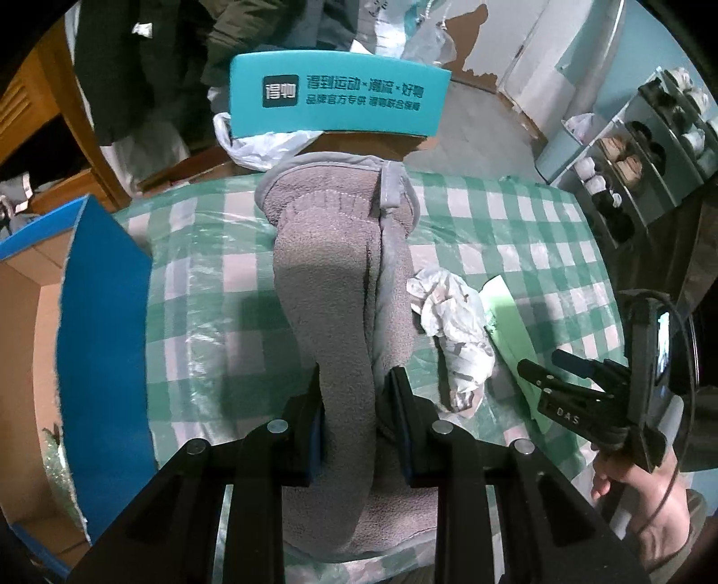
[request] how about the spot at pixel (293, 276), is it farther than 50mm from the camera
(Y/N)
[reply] Y
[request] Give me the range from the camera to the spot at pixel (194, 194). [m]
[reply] 0.221
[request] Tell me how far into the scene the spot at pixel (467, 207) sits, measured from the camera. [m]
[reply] 0.288
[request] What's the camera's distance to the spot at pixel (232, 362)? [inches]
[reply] 7.7
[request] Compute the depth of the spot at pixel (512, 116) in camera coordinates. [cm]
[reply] 113.6
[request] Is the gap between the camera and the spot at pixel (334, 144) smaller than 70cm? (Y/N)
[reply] Y
